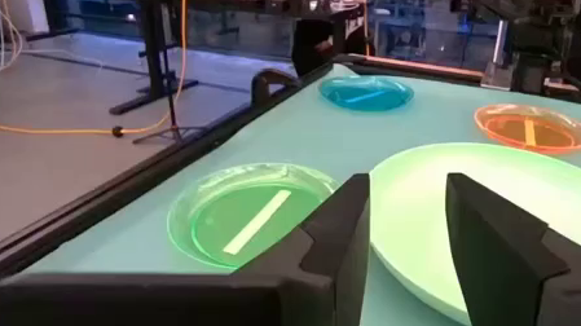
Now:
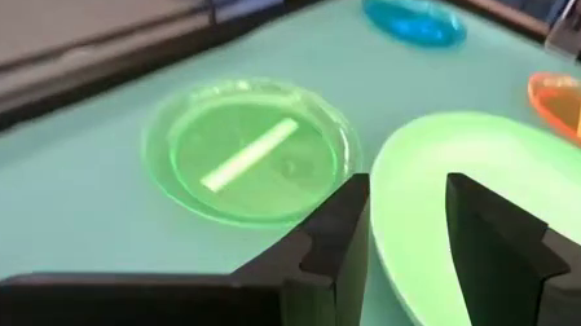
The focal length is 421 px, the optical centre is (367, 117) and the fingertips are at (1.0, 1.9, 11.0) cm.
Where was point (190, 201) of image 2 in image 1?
[217, 264]
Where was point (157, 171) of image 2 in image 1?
[184, 246]
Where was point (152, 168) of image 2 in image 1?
[179, 245]
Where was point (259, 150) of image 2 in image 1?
[263, 217]
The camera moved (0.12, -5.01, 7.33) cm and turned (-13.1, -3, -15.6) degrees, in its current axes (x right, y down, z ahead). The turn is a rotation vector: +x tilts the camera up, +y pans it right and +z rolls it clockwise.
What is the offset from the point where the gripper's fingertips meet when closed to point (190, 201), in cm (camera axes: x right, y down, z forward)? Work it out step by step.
In image 1: (217, 264)
Lens distortion: small
Without the rotation = (217, 264) rotated by (13.1, 3, 15.6) degrees = (227, 122)
Parallax in y = 122 − 201 = -79 px
Pixels from centre = 122 − 117 = 5 px
Depth = (focal length × move down − pixels from centre × move ahead) / parallax = (421 × (-5.01) − 5 × 7.33) / (-79) = (-2109.21 − 36.65) / (-79) = -2145.86 / (-79) = 27.2 cm
Right of the camera = (x − centre x) × depth / focal length = (190 − 367) × 27.2 / 421 = -11.4 cm
Down from the camera = (y − centre y) × depth / focal length = (201 − 117) × 27.2 / 421 = 5.4 cm
Offset = (right, down, depth) − fingertips = (-11.4, 5.4, 27.2) − (1.0, 1.9, 11.0) = (-12.4, 3.5, 16.2) cm
If I closed now, would that point be between the fingertips? no
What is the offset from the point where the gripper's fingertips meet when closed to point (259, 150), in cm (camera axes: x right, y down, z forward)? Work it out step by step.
In image 1: (263, 217)
Lens distortion: small
Without the rotation = (263, 217) rotated by (13.1, 3, 15.6) degrees = (278, 92)
Parallax in y = 92 − 150 = -58 px
Pixels from centre = 92 − 117 = -25 px
Depth = (focal length × move down − pixels from centre × move ahead) / parallax = (421 × (-5.01) − (-25) × 7.33) / (-58) = (-2109.21 − (-183.25)) / (-58) = -1925.96 / (-58) = 33.2 cm
Right of the camera = (x − centre x) × depth / focal length = (259 − 367) × 33.2 / 421 = -8.5 cm
Down from the camera = (y − centre y) × depth / focal length = (150 − 117) × 33.2 / 421 = 2.6 cm
Offset = (right, down, depth) − fingertips = (-8.5, 2.6, 33.2) − (1.0, 1.9, 11.0) = (-9.5, 0.7, 22.2) cm
If I closed now, would that point be between the fingertips? no
